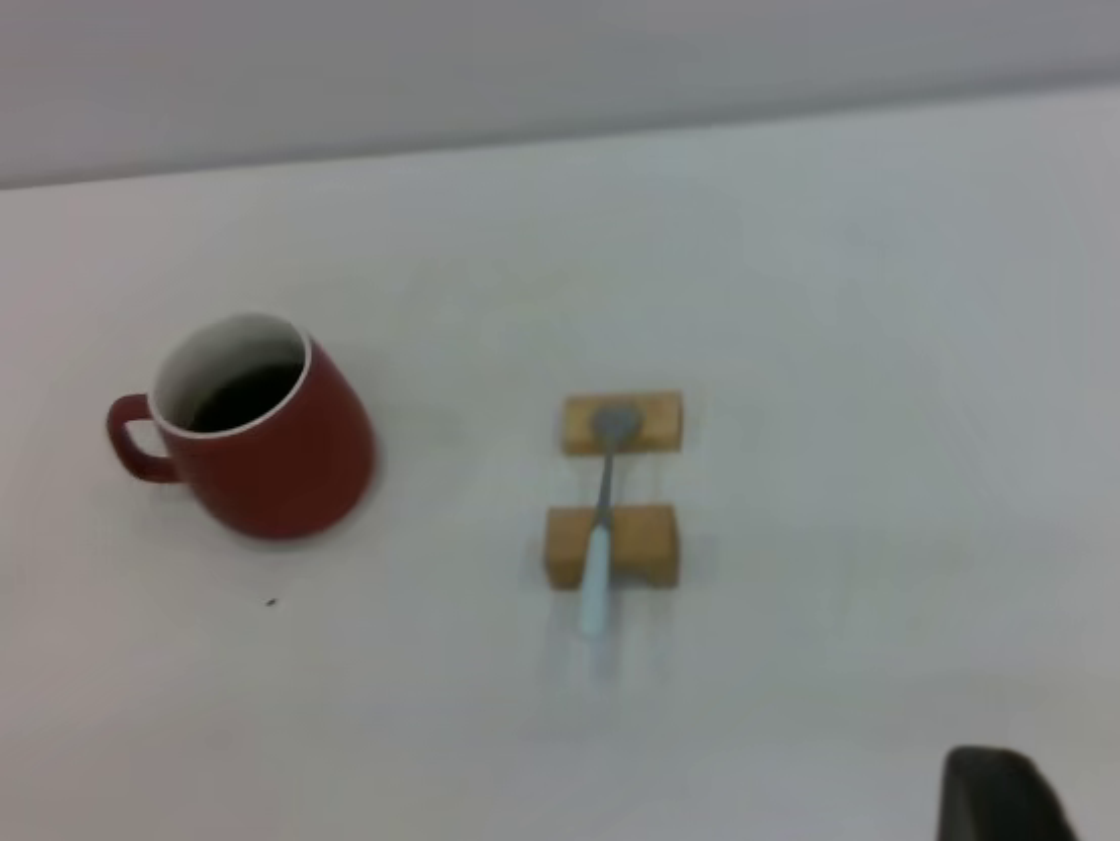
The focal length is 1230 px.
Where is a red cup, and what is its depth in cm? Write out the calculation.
Location: (286, 474)
Opposite edges: (173, 350), (326, 526)
Apparent size = √((326 - 173)² + (526 - 350)²) = 233 px
Physical size ≈ 11.5 cm
Distance from the camera = focal length × physical size / apparent size = 1230 × 11.5 / 233 = 60.7 cm
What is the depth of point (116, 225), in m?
0.819
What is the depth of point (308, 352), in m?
0.598
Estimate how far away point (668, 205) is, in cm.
77.1
